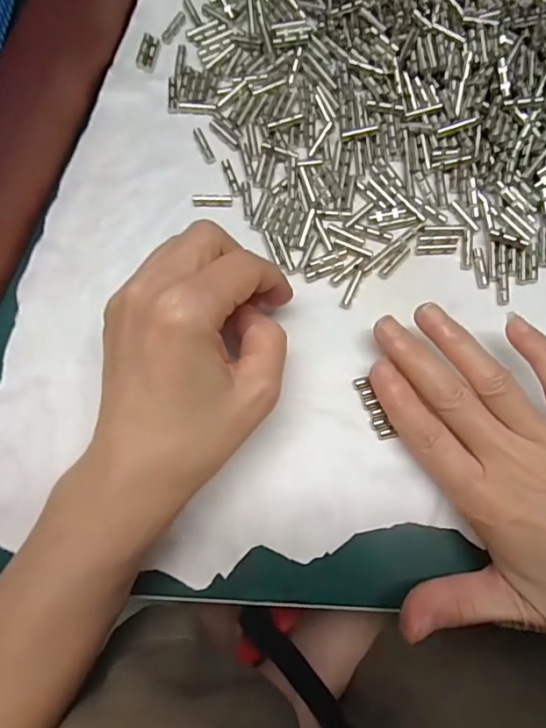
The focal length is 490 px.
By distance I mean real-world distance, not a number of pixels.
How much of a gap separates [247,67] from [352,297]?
0.14m

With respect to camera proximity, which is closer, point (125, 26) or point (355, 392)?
point (355, 392)

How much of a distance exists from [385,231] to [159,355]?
0.461 feet

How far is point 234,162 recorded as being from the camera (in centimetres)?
25.7

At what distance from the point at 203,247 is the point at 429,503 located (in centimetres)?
14.7

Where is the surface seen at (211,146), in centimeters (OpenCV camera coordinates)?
(-3.3, -11.6, 26.0)

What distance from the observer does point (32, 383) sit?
9.05 inches

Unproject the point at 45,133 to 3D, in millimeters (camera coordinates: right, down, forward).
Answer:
(-115, -116, 247)

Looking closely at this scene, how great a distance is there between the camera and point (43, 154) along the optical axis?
0.25 meters

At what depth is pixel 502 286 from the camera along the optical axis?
242mm

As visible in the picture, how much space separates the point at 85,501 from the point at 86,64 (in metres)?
0.23

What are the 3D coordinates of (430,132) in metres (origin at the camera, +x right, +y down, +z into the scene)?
(0.082, -0.120, 0.255)

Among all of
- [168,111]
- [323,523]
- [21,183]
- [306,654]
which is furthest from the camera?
[306,654]

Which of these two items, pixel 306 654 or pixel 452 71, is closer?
pixel 452 71

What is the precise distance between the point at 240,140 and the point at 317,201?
0.177 ft

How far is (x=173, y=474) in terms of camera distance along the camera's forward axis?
0.17m

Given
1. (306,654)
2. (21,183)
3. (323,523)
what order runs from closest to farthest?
(323,523), (21,183), (306,654)

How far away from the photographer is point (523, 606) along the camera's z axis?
0.616 ft

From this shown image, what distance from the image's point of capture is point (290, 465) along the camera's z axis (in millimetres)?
221

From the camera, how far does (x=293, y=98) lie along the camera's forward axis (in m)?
0.27

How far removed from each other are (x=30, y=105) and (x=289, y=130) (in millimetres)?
129

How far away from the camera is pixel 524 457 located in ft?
0.65
